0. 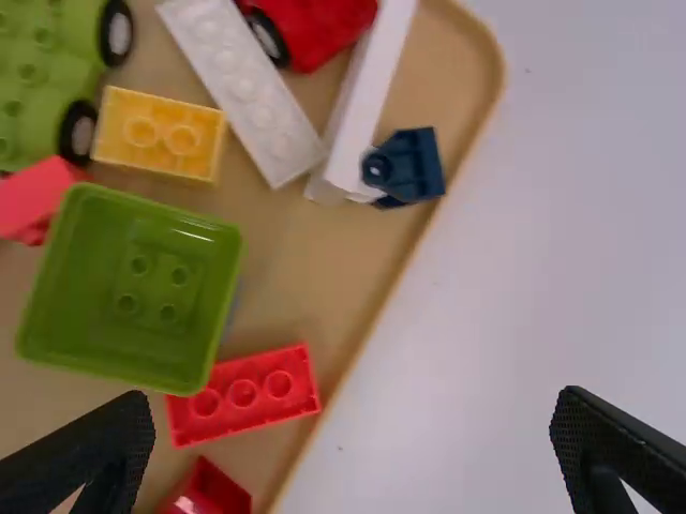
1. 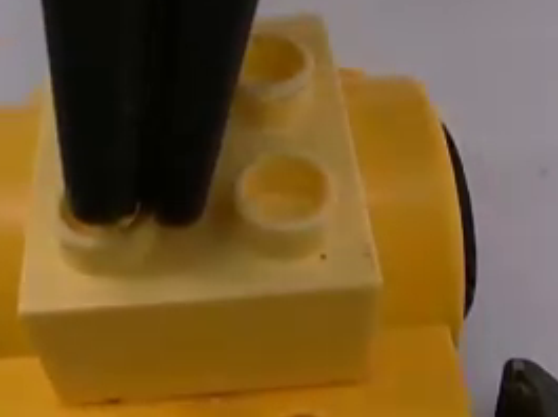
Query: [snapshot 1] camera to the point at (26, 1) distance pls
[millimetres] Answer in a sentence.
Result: Measured from the camera, the point at (26, 1) is 158 millimeters away.
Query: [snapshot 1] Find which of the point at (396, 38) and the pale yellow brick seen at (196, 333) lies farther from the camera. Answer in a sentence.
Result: Of the two, the point at (396, 38) and the pale yellow brick seen at (196, 333), the farther is the point at (396, 38).
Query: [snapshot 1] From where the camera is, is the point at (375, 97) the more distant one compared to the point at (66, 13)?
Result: Yes.
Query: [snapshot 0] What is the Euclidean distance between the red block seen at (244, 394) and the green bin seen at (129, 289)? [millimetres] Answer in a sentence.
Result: The distance from the red block seen at (244, 394) to the green bin seen at (129, 289) is 67 millimeters.
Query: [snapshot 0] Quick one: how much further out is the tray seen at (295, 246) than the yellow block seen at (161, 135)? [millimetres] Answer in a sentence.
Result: The front-to-back separation from the yellow block seen at (161, 135) back to the tray seen at (295, 246) is 31 millimeters.
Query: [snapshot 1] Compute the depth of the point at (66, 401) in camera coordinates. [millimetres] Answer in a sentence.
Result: Seen from the camera, the point at (66, 401) lies at a depth of 83 millimeters.
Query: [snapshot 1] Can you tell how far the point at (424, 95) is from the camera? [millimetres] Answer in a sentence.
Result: The picture puts the point at (424, 95) at a depth of 99 millimeters.
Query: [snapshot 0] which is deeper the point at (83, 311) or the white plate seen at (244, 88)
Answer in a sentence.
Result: When the point at (83, 311) and the white plate seen at (244, 88) are compared by camera distance, the farther is the white plate seen at (244, 88).
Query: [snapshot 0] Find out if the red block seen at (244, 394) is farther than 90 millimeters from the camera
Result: Yes.
